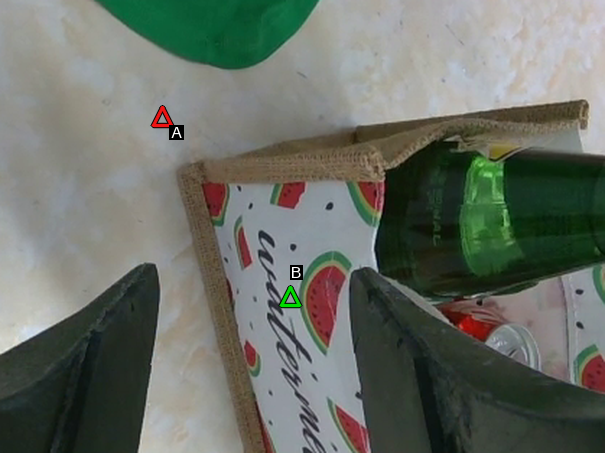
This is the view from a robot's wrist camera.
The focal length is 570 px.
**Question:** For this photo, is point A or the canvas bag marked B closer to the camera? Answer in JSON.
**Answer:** {"result": "canvas bag marked B"}

